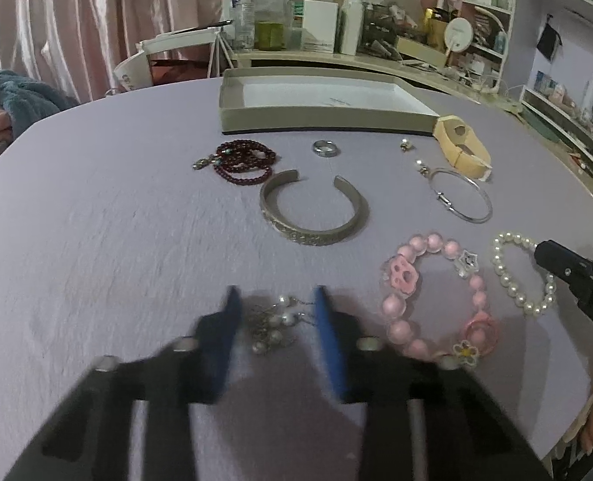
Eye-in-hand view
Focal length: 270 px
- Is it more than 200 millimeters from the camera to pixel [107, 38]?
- yes
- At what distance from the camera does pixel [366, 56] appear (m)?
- Looks like 0.763 meters.
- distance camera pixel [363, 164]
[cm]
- It's about 22.2 centimeters away.
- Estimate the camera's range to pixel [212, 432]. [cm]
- That's 8.6 centimeters.
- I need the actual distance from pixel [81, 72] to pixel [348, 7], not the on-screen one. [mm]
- The distance is about 1054 millimeters.
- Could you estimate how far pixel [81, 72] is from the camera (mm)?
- About 648 millimeters from the camera.
